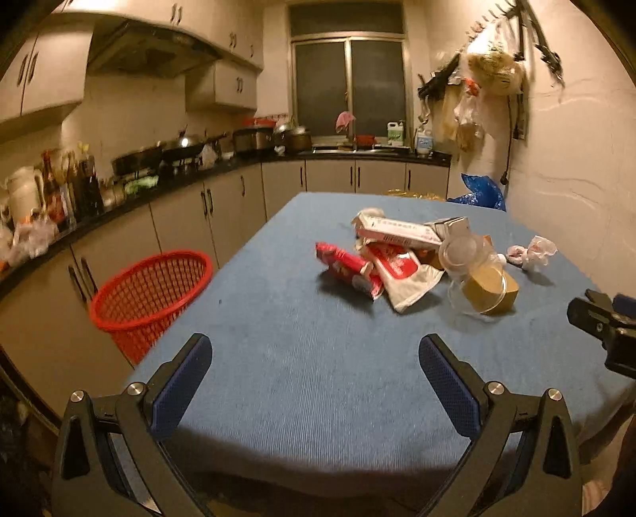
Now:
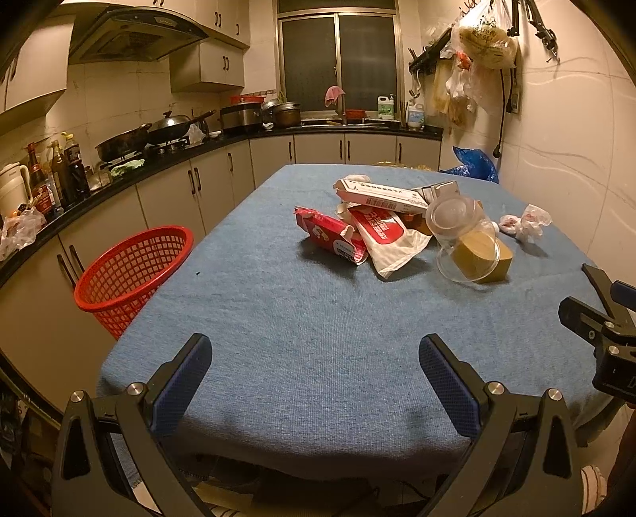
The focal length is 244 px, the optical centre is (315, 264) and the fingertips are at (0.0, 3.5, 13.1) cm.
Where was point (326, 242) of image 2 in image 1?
[346, 277]
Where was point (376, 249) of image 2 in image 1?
[392, 284]
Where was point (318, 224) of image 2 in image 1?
[338, 260]
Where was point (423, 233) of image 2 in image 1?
[435, 268]
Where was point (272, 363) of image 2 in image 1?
[296, 392]
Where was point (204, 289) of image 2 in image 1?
[226, 319]
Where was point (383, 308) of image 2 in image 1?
[399, 340]
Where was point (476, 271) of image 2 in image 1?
[485, 304]
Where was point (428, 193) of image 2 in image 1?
[441, 229]
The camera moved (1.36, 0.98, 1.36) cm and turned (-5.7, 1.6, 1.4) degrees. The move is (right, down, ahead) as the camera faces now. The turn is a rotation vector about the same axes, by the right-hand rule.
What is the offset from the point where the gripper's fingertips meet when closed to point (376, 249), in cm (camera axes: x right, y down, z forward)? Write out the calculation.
In image 1: (392, 284)
Lens distortion: small
Without the rotation = (392, 284) rotated by (5.7, -1.6, -1.4) degrees = (385, 258)
Shift in x = 385 - 376 = 9 px, too small to triangulate
Depth by eye ≈ 23.9 cm
Right of the camera = (x - centre x) × depth / focal length = (376 - 315) × 23.9 / 244 = 6.0 cm
Down from the camera = (y - centre y) × depth / focal length = (249 - 264) × 23.9 / 244 = -1.5 cm
From the fingertips = (right, down, depth) - fingertips = (6.0, -1.5, 23.9) - (0.0, 3.5, 13.1) = (6.0, -5.0, 10.8) cm
Between the fingers? no
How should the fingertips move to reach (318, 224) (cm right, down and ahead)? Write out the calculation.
In image 1: (338, 260)
Lens distortion: small
Without the rotation = (338, 260) rotated by (5.7, -1.6, -1.4) degrees = (331, 235)
Shift in x = 331 - 318 = 13 px
Pixels from centre = 331 - 315 = 16 px
Depth = (focal length × move right - pixels from centre × move ahead) / shift = (244 × 1.36 - 16 × 1.36) / 13 = (331.84 - 21.76) / 13 = 310.08 / 13 = 23.9 cm
Right of the camera = (x - centre x) × depth / focal length = (318 - 315) × 23.9 / 244 = 0.3 cm
Down from the camera = (y - centre y) × depth / focal length = (224 - 264) × 23.9 / 244 = -3.9 cm
From the fingertips = (right, down, depth) - fingertips = (0.3, -3.9, 23.9) - (0.0, 3.5, 13.1) = (0.3, -7.4, 10.8) cm
Between the fingers? no
